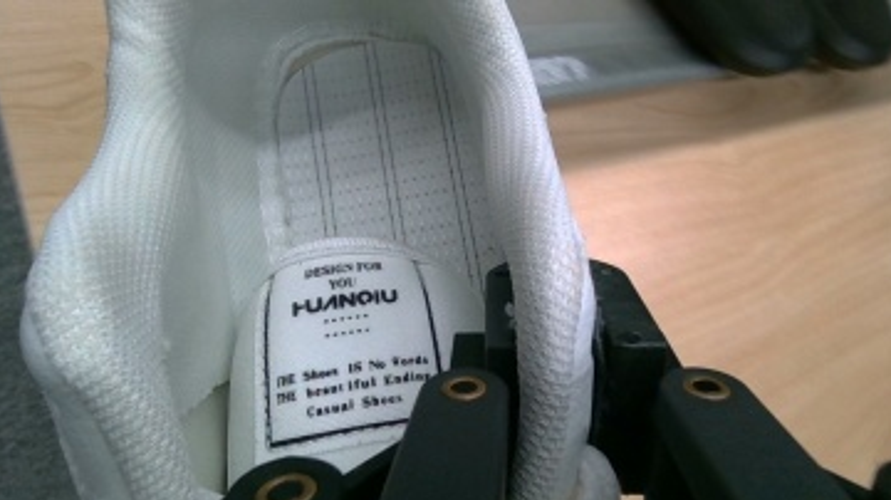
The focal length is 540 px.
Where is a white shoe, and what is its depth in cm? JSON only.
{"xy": [320, 179], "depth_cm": 16.2}
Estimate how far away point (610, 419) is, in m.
0.086
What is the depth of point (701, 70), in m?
0.317
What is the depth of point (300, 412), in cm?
11.0
